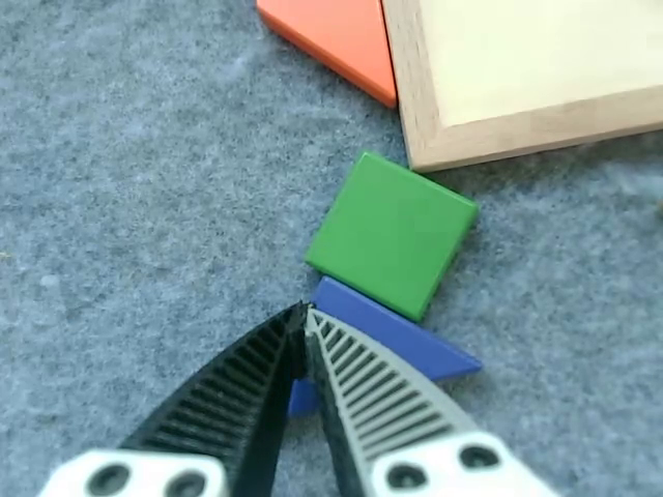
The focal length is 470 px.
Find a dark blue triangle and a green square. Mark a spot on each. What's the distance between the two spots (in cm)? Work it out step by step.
Dark blue triangle: at (433, 356), depth ≈ 12.1 cm
Green square: at (395, 228), depth ≈ 12.5 cm
Offset across the image ≈ 3.5 cm
Depth offset = 12.5 − 12.1 = 0.4 cm
Distance = √(offset across the image² + depth offset²) = √(3.5² + 0.4²) = 3.5 cm
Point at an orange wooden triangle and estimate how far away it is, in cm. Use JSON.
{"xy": [342, 31], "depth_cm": 13.1}
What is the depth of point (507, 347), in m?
0.129
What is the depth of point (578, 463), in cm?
12.4
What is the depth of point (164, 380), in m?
0.141
